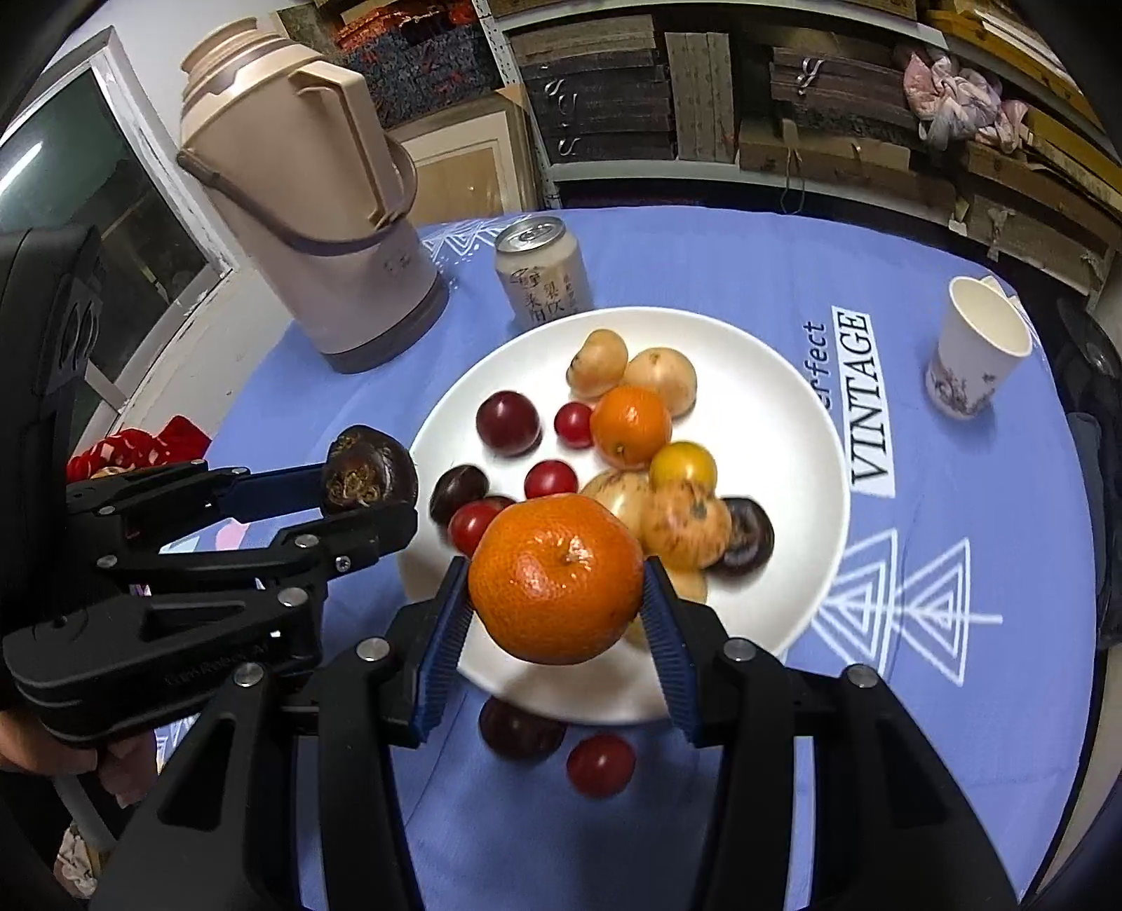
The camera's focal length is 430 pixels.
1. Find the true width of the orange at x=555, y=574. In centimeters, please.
Close to 4.6cm.
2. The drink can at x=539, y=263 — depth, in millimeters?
Somewhere near 278mm.
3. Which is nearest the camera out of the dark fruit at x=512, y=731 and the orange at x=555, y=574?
The orange is in front.
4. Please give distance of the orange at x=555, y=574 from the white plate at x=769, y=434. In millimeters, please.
Approximately 193mm.
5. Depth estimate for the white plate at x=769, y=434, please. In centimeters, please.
About 23.7cm from the camera.
